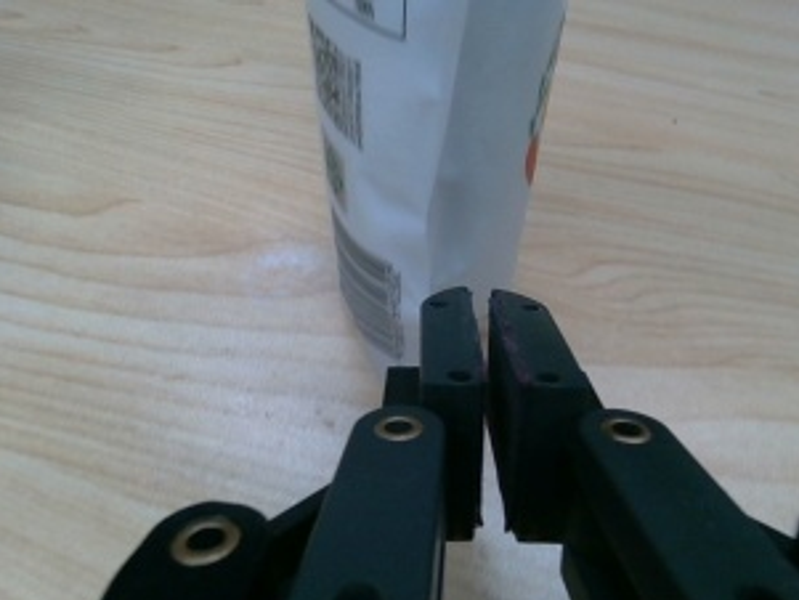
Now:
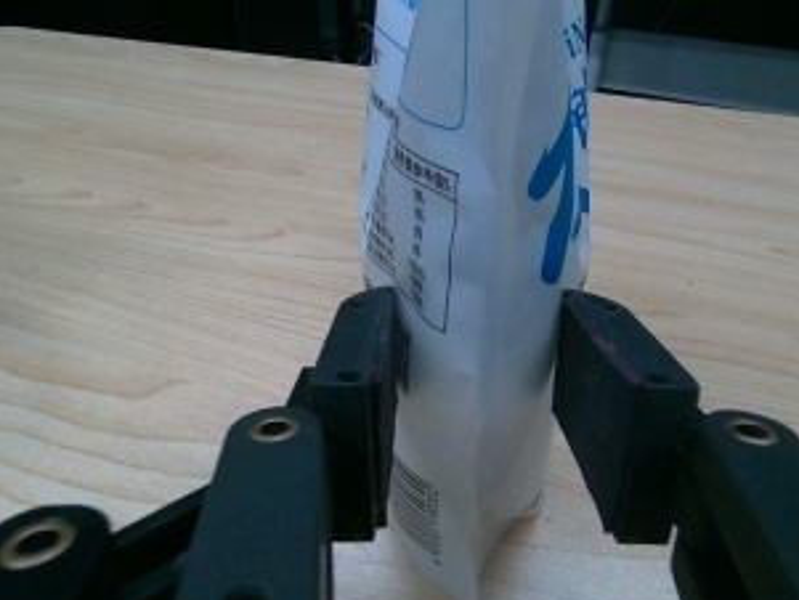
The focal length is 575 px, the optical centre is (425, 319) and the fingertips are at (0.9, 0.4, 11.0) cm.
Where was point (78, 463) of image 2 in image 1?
[21, 274]
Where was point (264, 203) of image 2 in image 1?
[219, 31]
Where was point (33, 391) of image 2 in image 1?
out of view
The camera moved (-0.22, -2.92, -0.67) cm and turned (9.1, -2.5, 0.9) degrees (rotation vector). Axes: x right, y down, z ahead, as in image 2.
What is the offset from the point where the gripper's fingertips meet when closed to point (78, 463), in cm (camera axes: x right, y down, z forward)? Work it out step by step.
Match in image 1: (21, 274)
Lens distortion: small
Without the rotation = (21, 274) rotated by (-9.1, 2.5, -0.9) degrees = (57, 372)
Disparity in y = 372 - 463 = -91 px
Pixels from centre = 372 - 319 = 53 px
Depth = (focal length · move down - pixels from centre · move ahead) / disparity = (575 · (-2.92) - 53 · (-0.67)) / (-91) = (-1679 - (-35.51)) / (-91) = -1643.49 / (-91) = 18.1 cm
Right of the camera ≈ -11.1 cm
Down from the camera ≈ 4.6 cm
Offset = (right, down, depth) - fingertips = (-11.1, 4.6, 18.1) - (0.9, 0.4, 11.0) = (-12.0, 4.2, 7.1) cm
Between the fingers? no
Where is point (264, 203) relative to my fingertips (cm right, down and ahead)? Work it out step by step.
Match in image 1: (219, 31)
Lens distortion: small
Without the rotation = (219, 31) rotated by (-9.1, 2.5, -0.9) degrees = (255, 144)
Disparity in y = 144 - 203 = -59 px
Pixels from centre = 144 - 319 = -175 px
Depth = (focal length · move down - pixels from centre · move ahead) / disparity = (575 · (-2.92) - (-175) · (-0.67)) / (-59) = (-1679 - 117.25) / (-59) = -1796.25 / (-59) = 30.4 cm
Right of the camera = (x - centre x) · depth / focal length = (264 - 425) · 30.4 / 575 = -8.5 cm
Down from the camera = (y - centre y) · depth / focal length = (203 - 319) · 30.4 / 575 = -6.1 cm
Offset = (right, down, depth) - fingertips = (-8.5, -6.1, 30.4) - (0.9, 0.4, 11.0) = (-9.4, -6.5, 19.4) cm
Between the fingers? no
